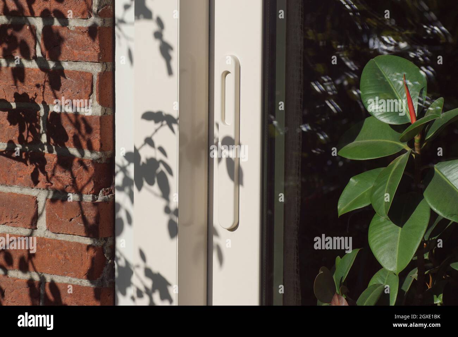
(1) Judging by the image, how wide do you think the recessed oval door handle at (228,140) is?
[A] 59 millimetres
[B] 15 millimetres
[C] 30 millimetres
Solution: [C]
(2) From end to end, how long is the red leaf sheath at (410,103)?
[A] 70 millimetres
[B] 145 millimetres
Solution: [A]
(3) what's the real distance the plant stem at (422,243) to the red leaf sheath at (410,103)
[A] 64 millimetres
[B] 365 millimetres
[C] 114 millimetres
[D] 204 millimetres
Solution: [D]
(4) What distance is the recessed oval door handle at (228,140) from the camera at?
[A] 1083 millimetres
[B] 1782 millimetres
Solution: [A]
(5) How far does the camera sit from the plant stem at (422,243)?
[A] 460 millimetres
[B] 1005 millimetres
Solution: [B]
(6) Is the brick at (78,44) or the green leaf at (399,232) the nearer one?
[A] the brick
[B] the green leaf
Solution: [B]
